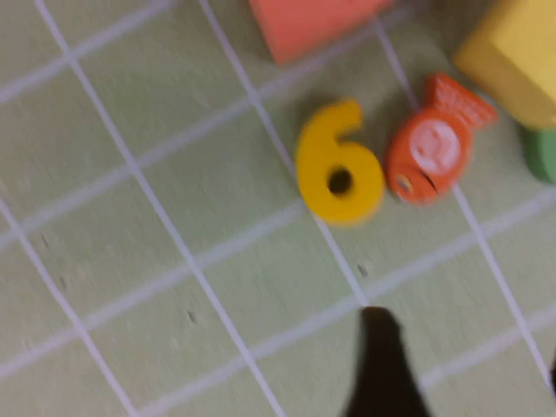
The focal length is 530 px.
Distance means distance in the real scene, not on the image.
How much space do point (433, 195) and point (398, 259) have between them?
2.9 cm

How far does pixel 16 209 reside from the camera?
0.193 meters

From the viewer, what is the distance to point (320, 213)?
185 millimetres

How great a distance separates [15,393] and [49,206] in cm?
7.4

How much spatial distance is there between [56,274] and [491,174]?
6.46 inches

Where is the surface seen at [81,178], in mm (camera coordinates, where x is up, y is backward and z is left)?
(13, -192, 72)

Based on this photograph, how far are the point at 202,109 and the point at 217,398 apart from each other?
0.110m

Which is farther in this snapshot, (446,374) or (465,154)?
(446,374)

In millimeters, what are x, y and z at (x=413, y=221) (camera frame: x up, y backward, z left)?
(-3, -197, -49)

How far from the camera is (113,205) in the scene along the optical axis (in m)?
0.193

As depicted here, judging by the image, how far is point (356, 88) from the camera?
0.190 m

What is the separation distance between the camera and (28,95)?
7.39 inches

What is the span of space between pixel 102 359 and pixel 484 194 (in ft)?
0.511

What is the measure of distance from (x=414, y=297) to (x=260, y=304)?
0.059 metres

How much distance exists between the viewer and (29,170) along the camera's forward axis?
191 millimetres

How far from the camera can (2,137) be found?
0.622 ft

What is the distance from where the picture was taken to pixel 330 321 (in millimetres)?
201

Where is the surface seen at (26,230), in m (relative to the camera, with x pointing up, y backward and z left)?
(-0.006, -0.194, 0.092)

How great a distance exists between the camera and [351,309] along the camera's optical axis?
0.201 m
